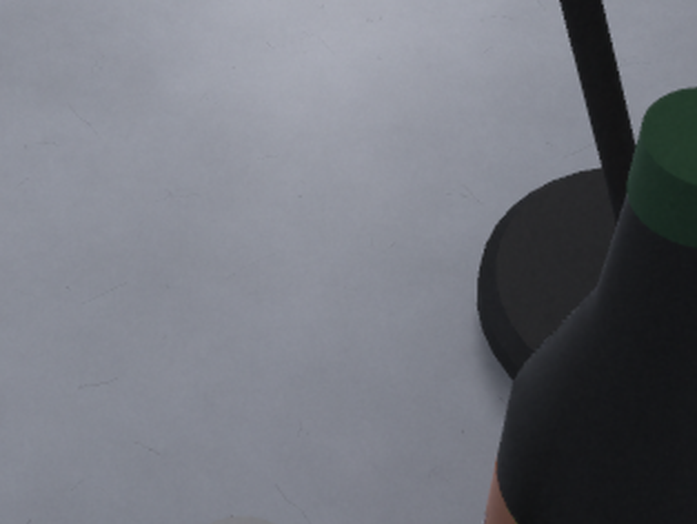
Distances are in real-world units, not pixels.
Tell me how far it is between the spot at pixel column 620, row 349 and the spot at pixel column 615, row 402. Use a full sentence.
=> The spot at pixel column 620, row 349 and the spot at pixel column 615, row 402 sit about 0.5in from each other.
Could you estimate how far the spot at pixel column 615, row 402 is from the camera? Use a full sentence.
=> The depth of the spot at pixel column 615, row 402 is 17.5in.
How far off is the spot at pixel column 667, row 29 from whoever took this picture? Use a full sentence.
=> In camera coordinates, the spot at pixel column 667, row 29 has a depth of 31.0in.
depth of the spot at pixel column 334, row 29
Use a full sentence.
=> In this image, the depth of the spot at pixel column 334, row 29 is roughly 30.5in.
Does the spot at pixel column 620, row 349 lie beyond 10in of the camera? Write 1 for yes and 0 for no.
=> 1
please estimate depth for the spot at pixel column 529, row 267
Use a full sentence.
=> Measured from the camera, the spot at pixel column 529, row 267 is 26.4in away.
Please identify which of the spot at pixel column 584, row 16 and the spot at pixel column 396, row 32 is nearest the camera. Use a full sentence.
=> Weighing the spot at pixel column 584, row 16 against the spot at pixel column 396, row 32 for camera distance, the nearer is the spot at pixel column 584, row 16.
